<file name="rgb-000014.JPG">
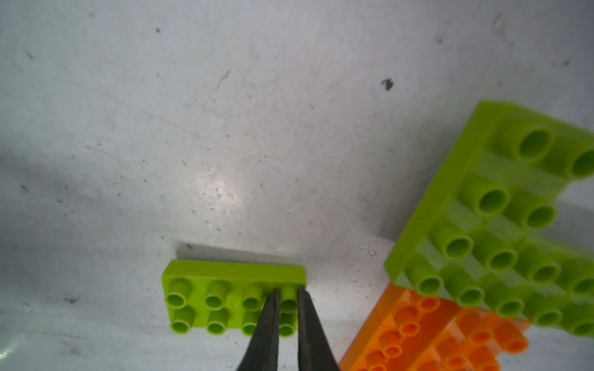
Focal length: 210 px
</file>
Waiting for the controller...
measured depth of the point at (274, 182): 0.086 m.
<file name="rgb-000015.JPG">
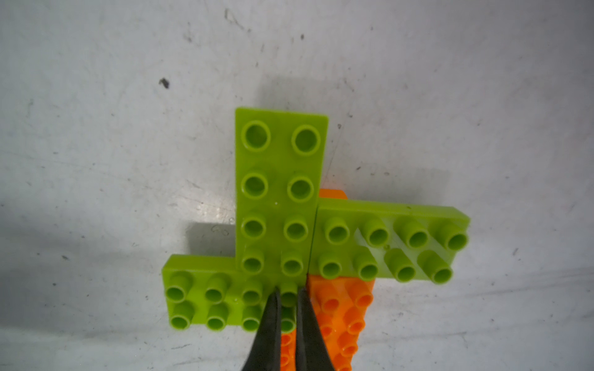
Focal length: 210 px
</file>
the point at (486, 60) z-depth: 0.084 m.
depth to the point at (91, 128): 0.087 m.
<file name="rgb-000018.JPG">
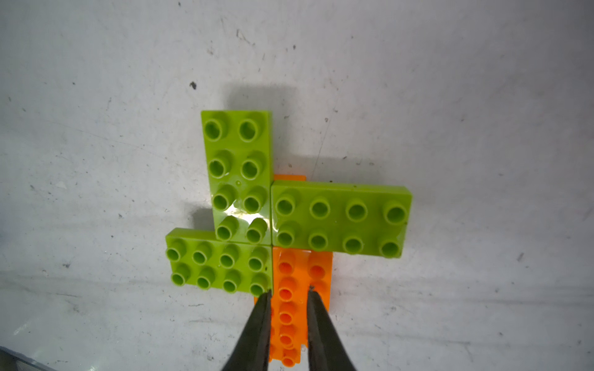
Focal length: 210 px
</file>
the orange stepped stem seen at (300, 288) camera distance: 0.116 m.
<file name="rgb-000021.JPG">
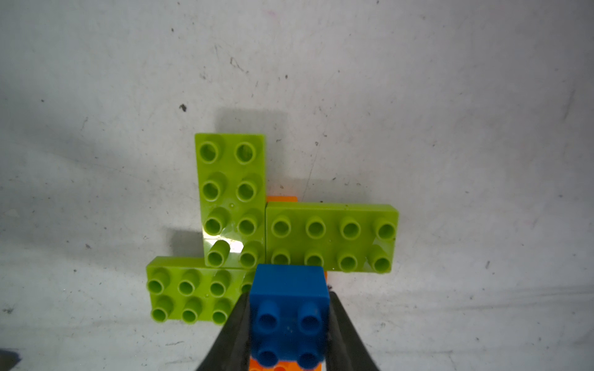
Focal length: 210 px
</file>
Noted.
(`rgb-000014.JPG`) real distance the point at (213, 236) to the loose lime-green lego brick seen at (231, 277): 0.019 m.
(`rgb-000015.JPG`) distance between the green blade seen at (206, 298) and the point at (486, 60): 0.149 m.
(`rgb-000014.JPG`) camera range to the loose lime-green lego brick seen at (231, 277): 0.091 m.
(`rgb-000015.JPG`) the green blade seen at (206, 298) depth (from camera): 0.090 m.
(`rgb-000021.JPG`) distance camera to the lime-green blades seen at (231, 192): 0.098 m.
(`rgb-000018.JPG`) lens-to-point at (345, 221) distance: 0.097 m.
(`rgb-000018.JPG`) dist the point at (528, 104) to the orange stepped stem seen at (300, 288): 0.134 m.
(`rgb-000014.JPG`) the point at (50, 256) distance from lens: 0.101 m.
